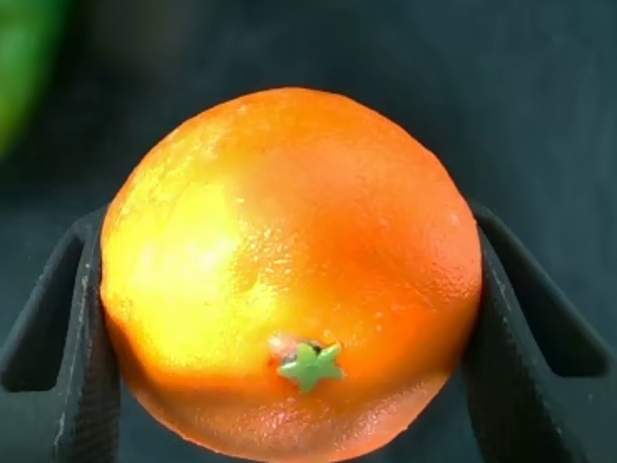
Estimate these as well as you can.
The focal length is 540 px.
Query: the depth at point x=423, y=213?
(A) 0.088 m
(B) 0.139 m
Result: A
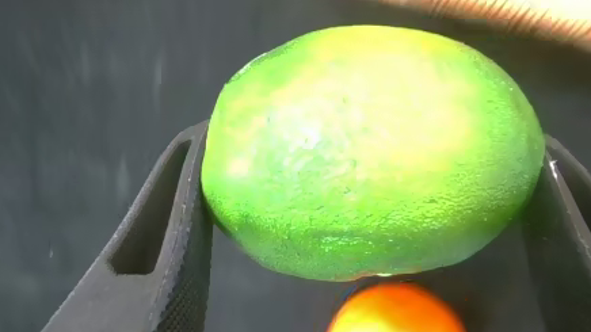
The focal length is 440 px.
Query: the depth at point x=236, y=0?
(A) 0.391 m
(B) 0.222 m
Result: B
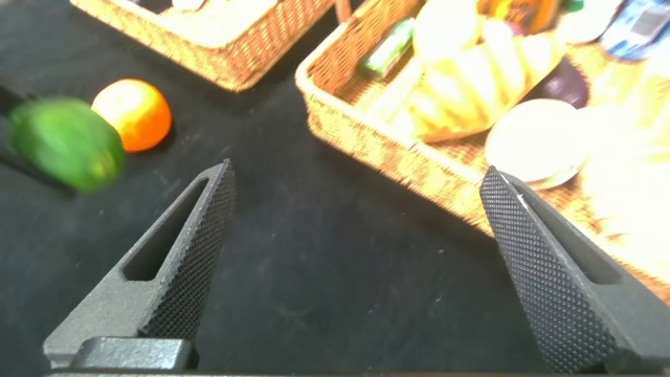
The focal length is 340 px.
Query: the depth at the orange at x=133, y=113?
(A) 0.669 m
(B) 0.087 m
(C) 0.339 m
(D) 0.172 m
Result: C
